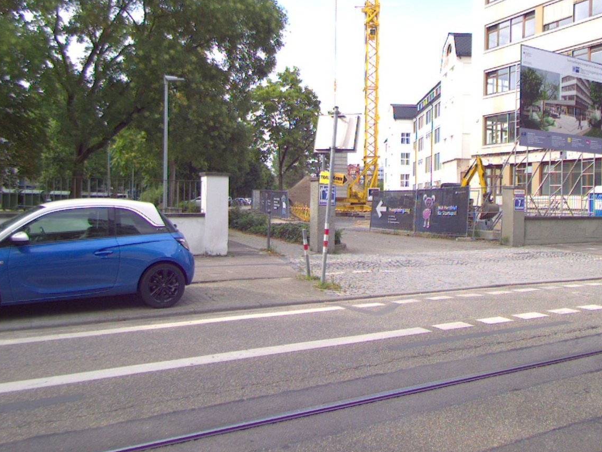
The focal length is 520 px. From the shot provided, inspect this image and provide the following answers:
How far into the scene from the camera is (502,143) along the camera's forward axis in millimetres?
42349

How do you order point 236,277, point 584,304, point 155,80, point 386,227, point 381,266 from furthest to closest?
1. point 386,227
2. point 155,80
3. point 381,266
4. point 236,277
5. point 584,304

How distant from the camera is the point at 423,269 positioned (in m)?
11.5

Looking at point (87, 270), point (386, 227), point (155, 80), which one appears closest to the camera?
point (87, 270)

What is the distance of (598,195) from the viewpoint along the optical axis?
72.7 feet

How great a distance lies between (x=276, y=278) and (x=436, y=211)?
1294 centimetres

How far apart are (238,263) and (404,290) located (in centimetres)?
368

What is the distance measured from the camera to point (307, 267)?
1012 cm

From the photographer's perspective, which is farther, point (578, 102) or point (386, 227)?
point (386, 227)

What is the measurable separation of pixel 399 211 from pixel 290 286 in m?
15.2

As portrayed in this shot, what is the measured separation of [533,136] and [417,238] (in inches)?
223

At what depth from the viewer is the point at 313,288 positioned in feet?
29.3

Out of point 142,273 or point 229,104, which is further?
point 229,104

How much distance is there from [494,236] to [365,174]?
79.7ft

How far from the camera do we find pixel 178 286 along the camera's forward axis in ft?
28.1

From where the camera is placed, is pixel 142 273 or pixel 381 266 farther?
pixel 381 266

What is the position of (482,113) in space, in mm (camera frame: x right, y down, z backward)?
(15987, -9539, -44524)

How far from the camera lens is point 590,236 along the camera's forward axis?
19.5m

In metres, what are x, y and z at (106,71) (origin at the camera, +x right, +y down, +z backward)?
(-6.59, -5.02, -17.68)

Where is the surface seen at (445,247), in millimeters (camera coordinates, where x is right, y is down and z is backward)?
(4379, 605, -15516)

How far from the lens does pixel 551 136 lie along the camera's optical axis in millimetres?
18934

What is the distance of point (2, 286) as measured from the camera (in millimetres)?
6587

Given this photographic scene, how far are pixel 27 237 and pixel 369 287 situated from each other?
5.31 m
